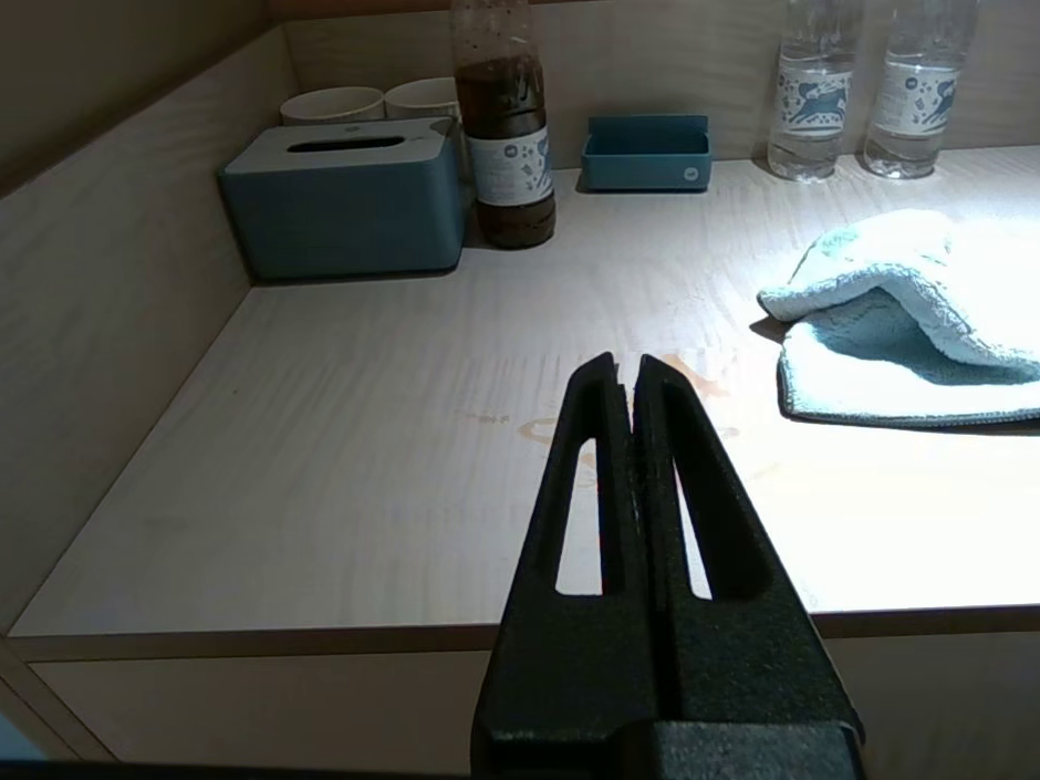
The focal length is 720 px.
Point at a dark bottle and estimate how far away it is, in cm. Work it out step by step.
Pixel: (510, 133)
Opposite edges: (465, 126), (546, 118)
Size in pixels = sqrt((546 - 465)^2 + (126 - 118)^2) = 81 px
True size ≈ 6.0 cm
Distance from the camera = focal length * true size / size in pixels = 720 * 6.0 / 81 = 53.3 cm
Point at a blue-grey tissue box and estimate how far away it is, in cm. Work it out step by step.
Pixel: (345, 200)
Opposite edges: (225, 207), (462, 194)
Size in pixels = sqrt((462 - 225)^2 + (207 - 194)^2) = 237 px
True size ≈ 17.1 cm
Distance from the camera = focal length * true size / size in pixels = 720 * 17.1 / 237 = 51.9 cm
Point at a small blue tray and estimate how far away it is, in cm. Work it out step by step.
Pixel: (645, 153)
Opposite edges: (583, 153), (709, 153)
Size in pixels = 709 - 583 = 126 px
True size ≈ 11.7 cm
Distance from the camera = focal length * true size / size in pixels = 720 * 11.7 / 126 = 66.9 cm
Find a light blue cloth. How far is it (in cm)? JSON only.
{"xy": [902, 332], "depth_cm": 42.1}
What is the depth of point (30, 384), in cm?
34.2
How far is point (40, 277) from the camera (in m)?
0.35
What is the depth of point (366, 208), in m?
0.52
